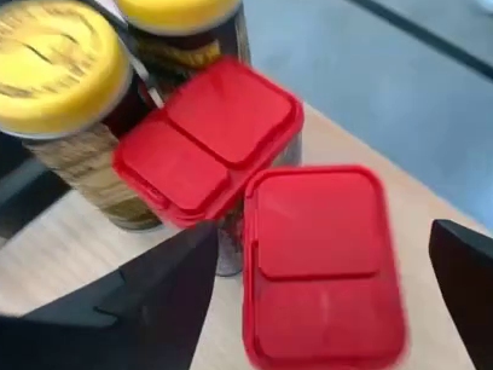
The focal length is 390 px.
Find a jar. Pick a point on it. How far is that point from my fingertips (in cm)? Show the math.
Where the fingertips would meet: at (328, 242), depth ≈ 10.9 cm
Jar: at (48, 82), depth ≈ 12.0 cm
Ahead = object depth - fingertip depth = 12.0 - 10.9 = 1.1 cm
Right of the fingertips ≈ -8.5 cm
Down from the fingertips ≈ -4.7 cm
Total distance = √(ahead² + right² + down²) = √(1.1² + (-8.5)² + (-4.7)²) = 9.8 cm
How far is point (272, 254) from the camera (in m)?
0.118
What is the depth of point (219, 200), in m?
0.132
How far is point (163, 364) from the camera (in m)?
0.072
